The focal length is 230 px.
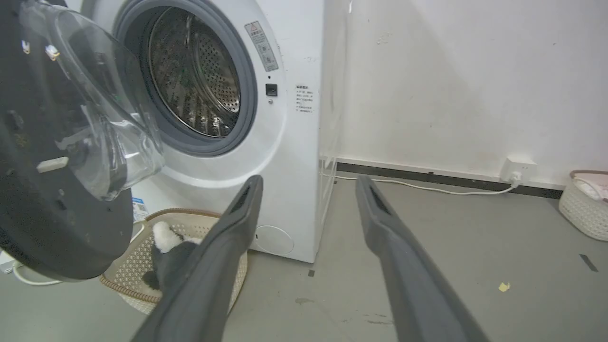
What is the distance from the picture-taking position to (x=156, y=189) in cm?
63.7

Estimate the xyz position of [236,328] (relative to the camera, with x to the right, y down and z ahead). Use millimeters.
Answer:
(-149, 362, 516)

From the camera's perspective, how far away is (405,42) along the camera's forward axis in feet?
2.478

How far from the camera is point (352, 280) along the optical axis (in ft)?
2.023

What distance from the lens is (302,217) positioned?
1.787 feet

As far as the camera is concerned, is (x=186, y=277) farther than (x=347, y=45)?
No

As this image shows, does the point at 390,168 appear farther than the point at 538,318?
Yes

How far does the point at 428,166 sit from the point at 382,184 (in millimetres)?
194

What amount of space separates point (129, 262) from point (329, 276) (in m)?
0.502

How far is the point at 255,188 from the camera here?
0.100 m

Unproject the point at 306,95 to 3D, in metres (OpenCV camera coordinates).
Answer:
(0.006, -0.125, 0.399)

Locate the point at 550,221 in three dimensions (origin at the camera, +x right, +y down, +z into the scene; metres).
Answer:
(0.866, 0.185, 0.770)

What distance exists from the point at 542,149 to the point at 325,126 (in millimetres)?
886

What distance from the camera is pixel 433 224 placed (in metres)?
0.782

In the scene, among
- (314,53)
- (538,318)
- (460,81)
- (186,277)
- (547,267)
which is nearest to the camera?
(186,277)

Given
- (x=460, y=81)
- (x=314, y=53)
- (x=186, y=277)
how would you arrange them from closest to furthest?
(x=186, y=277) → (x=314, y=53) → (x=460, y=81)

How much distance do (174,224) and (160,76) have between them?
38.2 cm

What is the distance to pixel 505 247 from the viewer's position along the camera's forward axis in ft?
2.265

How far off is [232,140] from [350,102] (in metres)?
0.546

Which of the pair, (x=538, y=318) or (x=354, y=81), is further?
(x=354, y=81)

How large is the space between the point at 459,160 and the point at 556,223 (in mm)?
372

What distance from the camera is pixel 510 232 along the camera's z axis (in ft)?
2.419

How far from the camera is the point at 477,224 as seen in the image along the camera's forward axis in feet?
2.549
